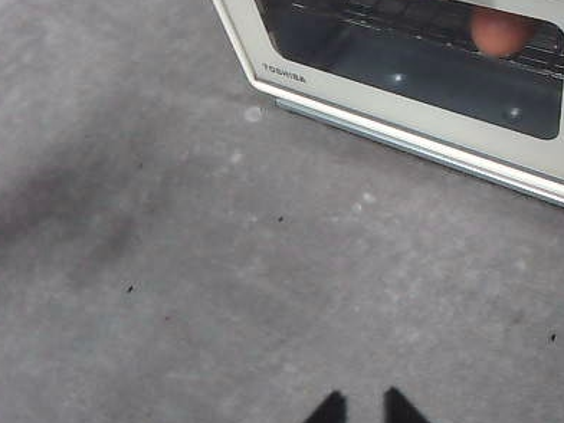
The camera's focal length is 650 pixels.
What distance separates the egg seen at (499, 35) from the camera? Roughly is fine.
around 37 centimeters
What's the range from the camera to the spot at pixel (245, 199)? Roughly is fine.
around 52 centimeters
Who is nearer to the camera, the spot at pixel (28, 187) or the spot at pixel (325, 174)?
the spot at pixel (325, 174)
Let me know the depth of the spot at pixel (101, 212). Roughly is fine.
around 55 centimeters
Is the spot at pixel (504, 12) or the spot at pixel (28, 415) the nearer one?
the spot at pixel (504, 12)
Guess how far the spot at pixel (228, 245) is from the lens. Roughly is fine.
around 50 centimeters
